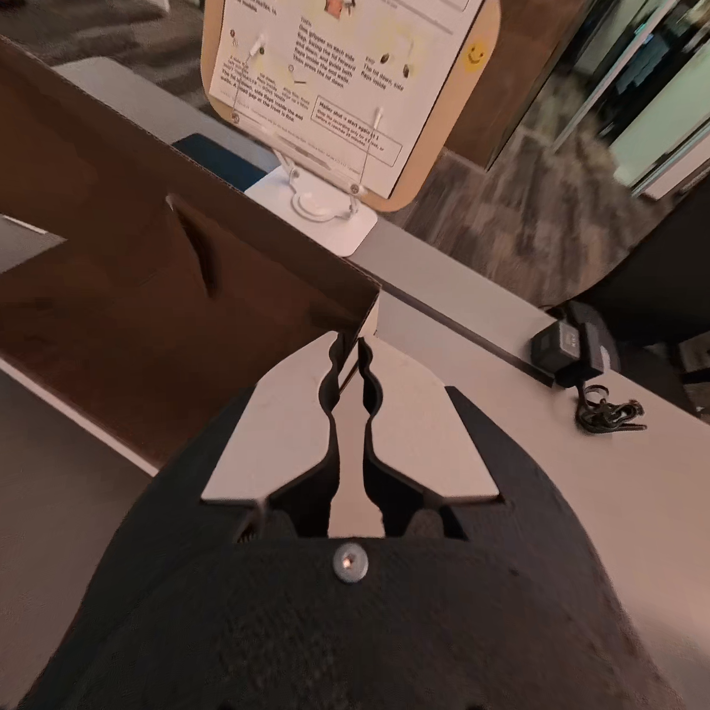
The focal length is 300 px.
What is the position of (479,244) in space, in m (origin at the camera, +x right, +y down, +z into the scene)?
(0.807, -0.711, 1.926)

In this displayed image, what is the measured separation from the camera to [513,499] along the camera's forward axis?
63 millimetres

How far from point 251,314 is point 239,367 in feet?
0.271

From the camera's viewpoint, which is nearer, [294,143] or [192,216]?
[192,216]

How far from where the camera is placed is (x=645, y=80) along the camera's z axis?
323.1 centimetres

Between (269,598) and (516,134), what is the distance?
4062 mm

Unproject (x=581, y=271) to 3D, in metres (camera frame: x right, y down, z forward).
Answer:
(1.601, -0.591, 2.102)

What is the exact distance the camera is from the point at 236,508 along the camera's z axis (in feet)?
0.206

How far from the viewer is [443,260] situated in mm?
613

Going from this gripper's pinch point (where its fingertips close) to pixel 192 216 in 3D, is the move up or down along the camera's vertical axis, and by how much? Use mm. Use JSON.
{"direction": "up", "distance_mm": 120}

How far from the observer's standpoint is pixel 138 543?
0.057m

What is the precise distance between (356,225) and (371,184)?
17.9cm

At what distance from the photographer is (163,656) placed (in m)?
0.041

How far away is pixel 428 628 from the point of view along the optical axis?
43 millimetres

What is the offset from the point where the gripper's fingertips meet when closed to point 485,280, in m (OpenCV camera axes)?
(0.273, -0.147, 0.475)

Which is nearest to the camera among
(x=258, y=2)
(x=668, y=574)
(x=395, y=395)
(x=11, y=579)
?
(x=395, y=395)

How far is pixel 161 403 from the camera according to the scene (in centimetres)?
34.8

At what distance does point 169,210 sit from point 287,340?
195 millimetres

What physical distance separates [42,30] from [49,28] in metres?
0.058

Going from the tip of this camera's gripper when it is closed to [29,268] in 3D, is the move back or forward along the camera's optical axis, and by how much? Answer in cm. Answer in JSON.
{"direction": "forward", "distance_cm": 14.1}

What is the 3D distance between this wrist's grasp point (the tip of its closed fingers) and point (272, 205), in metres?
0.506

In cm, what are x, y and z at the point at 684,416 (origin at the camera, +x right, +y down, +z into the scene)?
(69.8, 13.1, 63.1)

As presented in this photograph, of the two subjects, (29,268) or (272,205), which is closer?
(29,268)

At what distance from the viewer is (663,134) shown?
2.935 meters

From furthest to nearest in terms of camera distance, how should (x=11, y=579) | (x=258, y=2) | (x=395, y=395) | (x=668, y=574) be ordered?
(x=668, y=574) → (x=258, y=2) → (x=11, y=579) → (x=395, y=395)

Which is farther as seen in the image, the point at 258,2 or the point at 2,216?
the point at 2,216

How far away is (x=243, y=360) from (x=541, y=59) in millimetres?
2674
